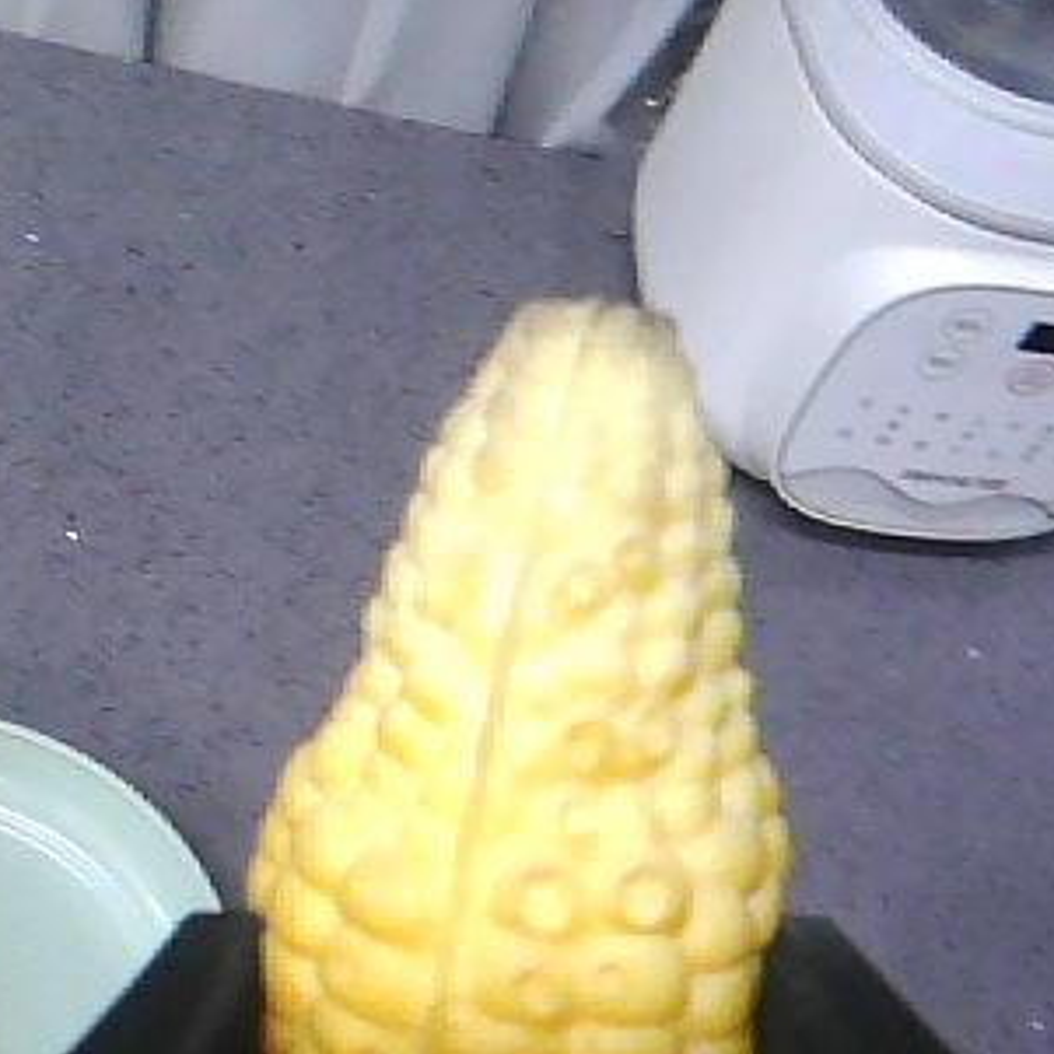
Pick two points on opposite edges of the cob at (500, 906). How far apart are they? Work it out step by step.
Real size: about 3.5 cm
Edges: (252, 899), (777, 914)
Size in the image = sqrt((777 - 252)^2 + (914 - 899)^2) = 525 px
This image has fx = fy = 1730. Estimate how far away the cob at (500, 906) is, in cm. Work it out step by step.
Depth = focal length * real size / size in the image = 1730 * 3.5 / 525 = 11.5 cm
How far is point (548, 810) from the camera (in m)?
0.108
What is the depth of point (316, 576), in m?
0.597
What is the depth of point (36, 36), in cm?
70.5
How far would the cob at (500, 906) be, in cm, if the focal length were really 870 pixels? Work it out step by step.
Depth = focal length * real size / size in the image = 870 * 3.5 / 525 = 5.8 cm
